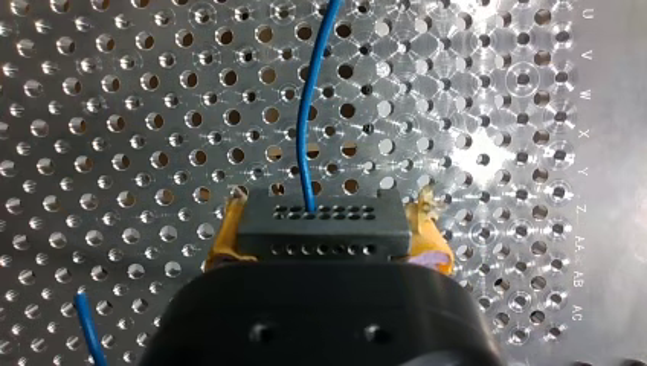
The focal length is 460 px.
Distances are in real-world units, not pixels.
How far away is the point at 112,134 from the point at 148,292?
89mm

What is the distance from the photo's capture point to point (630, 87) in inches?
9.67

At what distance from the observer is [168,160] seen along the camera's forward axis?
247 millimetres

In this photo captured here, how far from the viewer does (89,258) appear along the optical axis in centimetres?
25.5

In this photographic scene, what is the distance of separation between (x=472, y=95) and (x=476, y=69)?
14mm

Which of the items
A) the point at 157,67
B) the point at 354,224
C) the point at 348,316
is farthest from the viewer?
the point at 157,67

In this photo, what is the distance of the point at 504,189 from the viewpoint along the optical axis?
0.252 m

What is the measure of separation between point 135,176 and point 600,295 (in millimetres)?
269

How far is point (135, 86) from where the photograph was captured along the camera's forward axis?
240mm

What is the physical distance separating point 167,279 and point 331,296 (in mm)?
202

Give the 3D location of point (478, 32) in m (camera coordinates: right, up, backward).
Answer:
(0.082, 0.081, -0.240)

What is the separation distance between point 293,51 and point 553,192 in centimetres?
16.1

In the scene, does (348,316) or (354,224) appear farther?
(354,224)

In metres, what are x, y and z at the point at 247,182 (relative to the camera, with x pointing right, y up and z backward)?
(-0.040, 0.003, -0.249)

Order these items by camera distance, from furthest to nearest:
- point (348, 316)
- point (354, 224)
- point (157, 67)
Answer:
point (157, 67) > point (354, 224) > point (348, 316)

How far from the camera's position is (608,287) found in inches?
10.26

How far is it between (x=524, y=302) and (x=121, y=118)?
24.6 cm

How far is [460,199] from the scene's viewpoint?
0.252 meters

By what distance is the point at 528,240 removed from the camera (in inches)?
10.06

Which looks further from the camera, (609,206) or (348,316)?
(609,206)

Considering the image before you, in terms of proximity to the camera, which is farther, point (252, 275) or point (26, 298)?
point (26, 298)

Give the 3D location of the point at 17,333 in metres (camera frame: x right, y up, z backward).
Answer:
(-0.174, -0.083, -0.262)

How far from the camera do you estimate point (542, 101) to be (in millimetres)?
246
